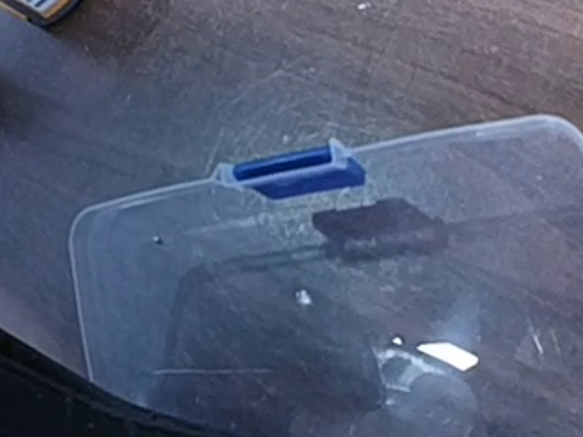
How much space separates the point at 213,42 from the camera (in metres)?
0.197

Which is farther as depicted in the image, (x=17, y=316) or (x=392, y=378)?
(x=17, y=316)

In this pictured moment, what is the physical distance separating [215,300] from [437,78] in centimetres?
8.4

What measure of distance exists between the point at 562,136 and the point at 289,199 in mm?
72

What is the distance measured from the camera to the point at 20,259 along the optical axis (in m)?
0.218

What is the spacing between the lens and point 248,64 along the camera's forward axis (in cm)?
18.6

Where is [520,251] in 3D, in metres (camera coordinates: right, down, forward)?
(0.051, 0.007, 0.130)

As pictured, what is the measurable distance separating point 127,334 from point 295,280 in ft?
0.195

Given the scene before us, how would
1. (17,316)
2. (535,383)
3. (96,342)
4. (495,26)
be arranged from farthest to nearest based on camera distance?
1. (17,316)
2. (96,342)
3. (495,26)
4. (535,383)

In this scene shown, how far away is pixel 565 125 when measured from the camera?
13.2 cm

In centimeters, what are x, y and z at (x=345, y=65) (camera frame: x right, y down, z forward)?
(1.5, -4.3, 16.7)

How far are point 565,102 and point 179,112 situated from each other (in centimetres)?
11.8

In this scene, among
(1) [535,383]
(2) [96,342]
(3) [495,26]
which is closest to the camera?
(1) [535,383]

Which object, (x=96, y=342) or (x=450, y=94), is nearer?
(x=450, y=94)

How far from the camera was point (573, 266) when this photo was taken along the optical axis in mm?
123

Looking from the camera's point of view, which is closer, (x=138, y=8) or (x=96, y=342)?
(x=96, y=342)

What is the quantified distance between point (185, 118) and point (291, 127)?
4.1 cm

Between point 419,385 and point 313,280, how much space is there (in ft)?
0.126

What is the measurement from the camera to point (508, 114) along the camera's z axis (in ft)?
0.460

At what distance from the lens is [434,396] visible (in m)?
0.130

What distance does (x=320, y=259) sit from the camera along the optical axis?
154mm

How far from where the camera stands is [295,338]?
0.152m

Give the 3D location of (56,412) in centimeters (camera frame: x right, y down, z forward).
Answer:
(-3.6, 3.0, 8.6)
